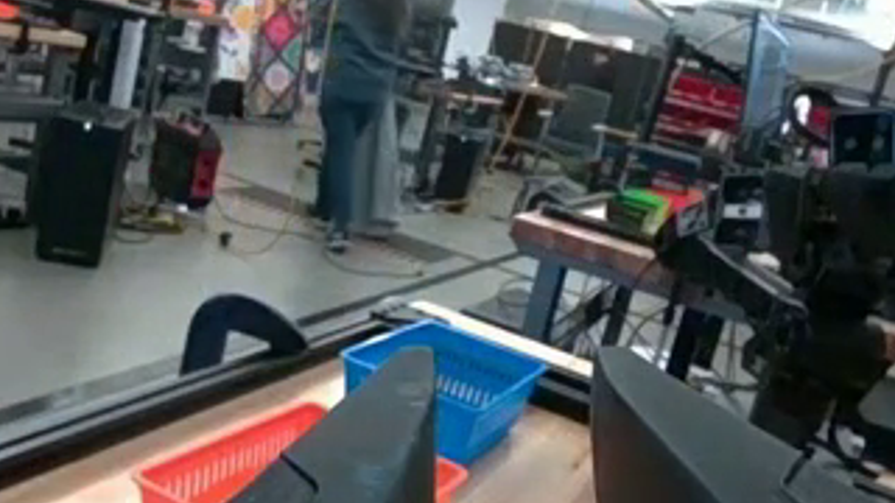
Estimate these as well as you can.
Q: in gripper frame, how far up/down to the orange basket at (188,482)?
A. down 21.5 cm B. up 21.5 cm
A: A
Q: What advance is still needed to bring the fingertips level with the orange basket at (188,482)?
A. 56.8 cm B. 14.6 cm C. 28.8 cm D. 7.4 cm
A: C
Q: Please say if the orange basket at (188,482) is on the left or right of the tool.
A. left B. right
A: A
